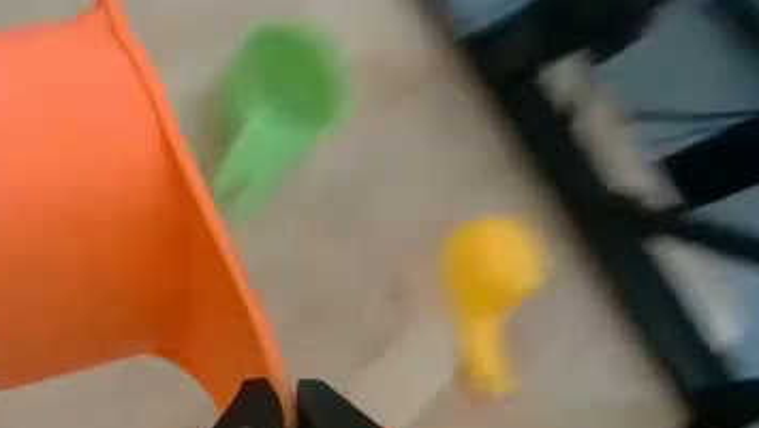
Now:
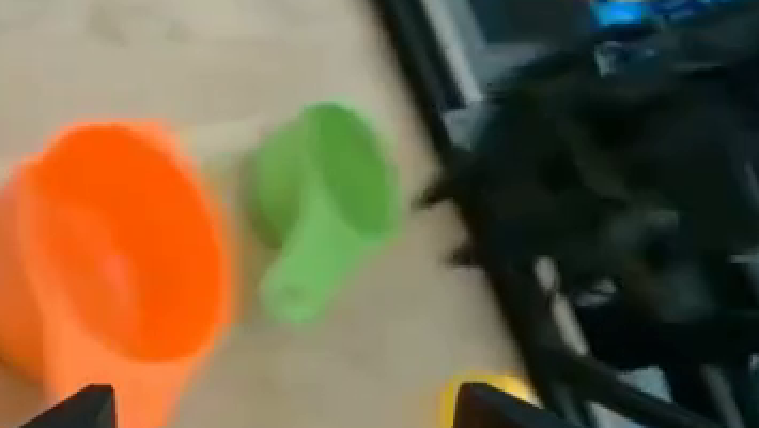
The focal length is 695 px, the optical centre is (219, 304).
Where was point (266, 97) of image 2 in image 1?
[235, 23]
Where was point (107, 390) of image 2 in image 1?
on the gripper
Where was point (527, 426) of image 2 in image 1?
on the gripper
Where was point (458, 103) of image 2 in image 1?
out of view
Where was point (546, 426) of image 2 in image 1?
on the gripper
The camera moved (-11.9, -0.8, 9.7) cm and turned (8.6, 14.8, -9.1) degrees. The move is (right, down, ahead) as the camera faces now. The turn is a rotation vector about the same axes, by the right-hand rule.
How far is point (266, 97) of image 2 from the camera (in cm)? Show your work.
Match in image 1: (235, 23)
Lens distortion: small
Without the rotation = (235, 23) rotated by (-8.6, -14.8, 9.1) degrees = (92, 126)
Parallax in x = 92 - 266 = -174 px
Pixels from centre = 92 - 219 = -127 px
Depth = (focal length * move right - pixels from centre * move ahead) / parallax = (695 * (-11.9) - (-127) * 9.7) / (-174) = (-8270.5 - (-1231.9)) / (-174) = -7038.6 / (-174) = 40.5 cm
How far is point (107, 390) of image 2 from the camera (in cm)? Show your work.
Match in image 1: it moves with the camera, so can't triangulate
Depth: about 10.5 cm
